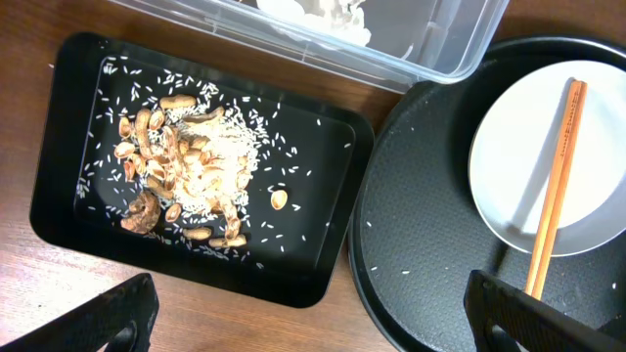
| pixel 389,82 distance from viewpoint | 11.9 inches |
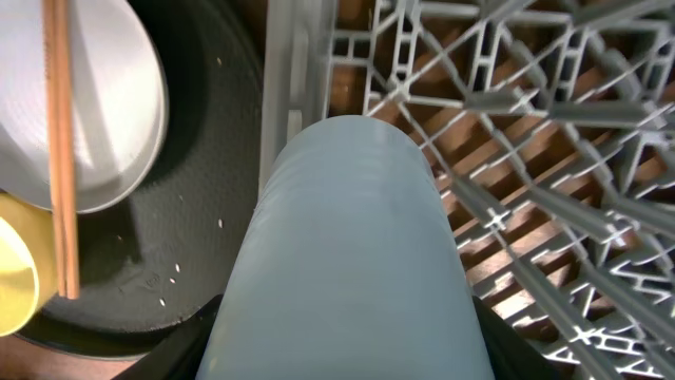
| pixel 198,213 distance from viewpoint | 10.9 inches |
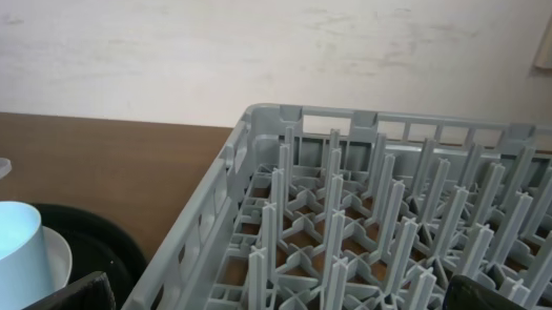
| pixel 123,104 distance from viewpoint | 25.2 inches |
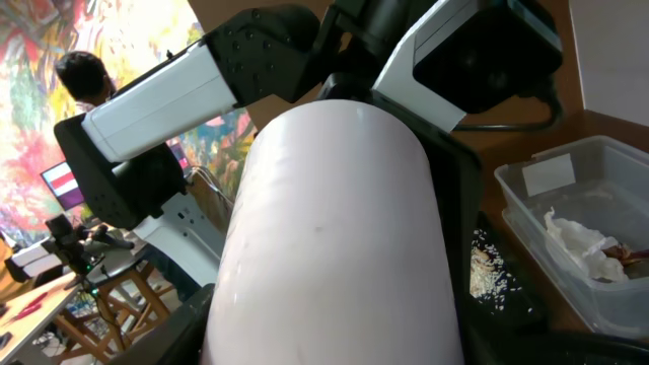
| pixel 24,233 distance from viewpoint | 110.6 inches |
